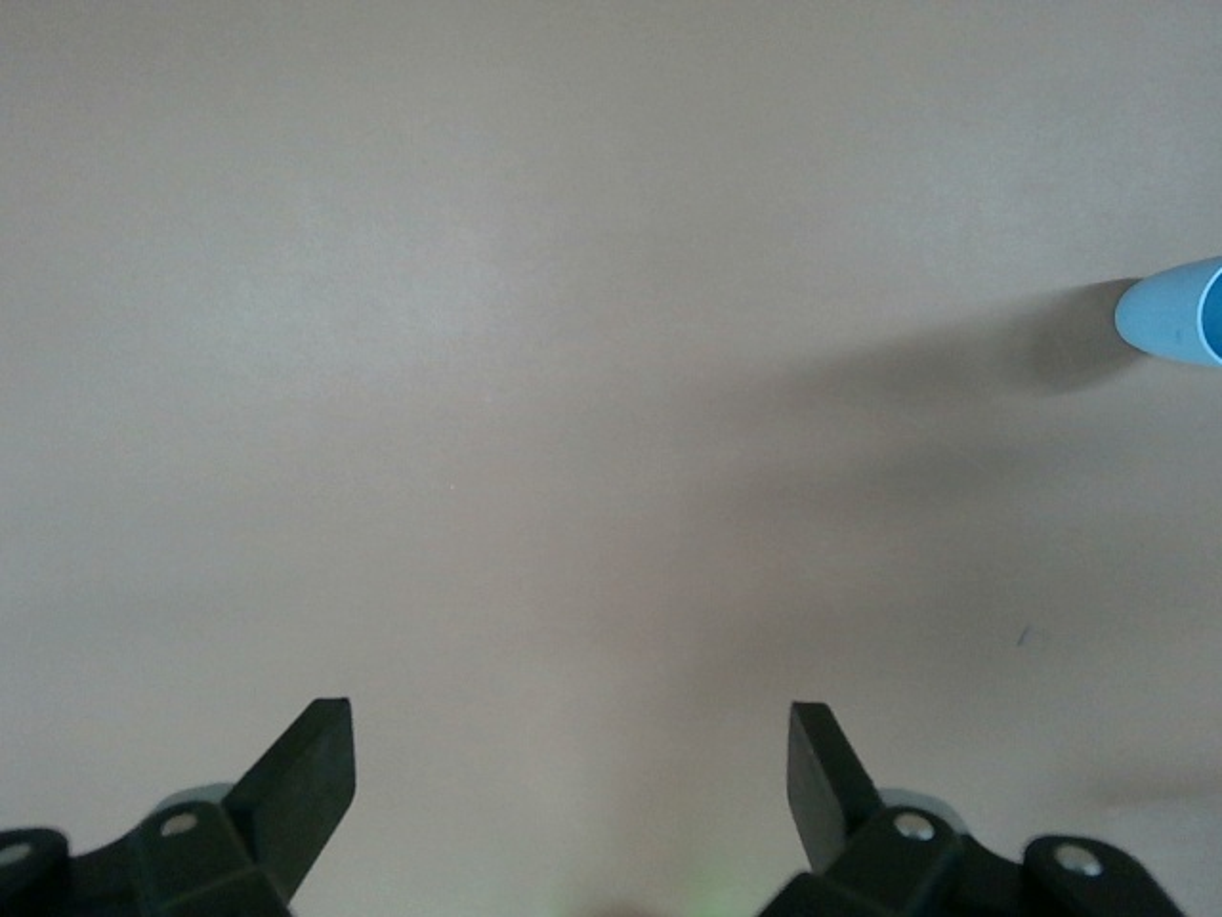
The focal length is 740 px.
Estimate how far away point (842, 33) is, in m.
0.54
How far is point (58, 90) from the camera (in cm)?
55.4
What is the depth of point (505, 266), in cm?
57.3
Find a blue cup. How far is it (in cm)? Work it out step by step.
Location: (1169, 314)
Opposite edges: (1168, 270), (1168, 358)
Size in pixels = 358 - 270 = 88 px
Actual size ≈ 6.3 cm
Distance = focal length · actual size / size in pixels = 740 · 6.3 / 88 = 53.0 cm
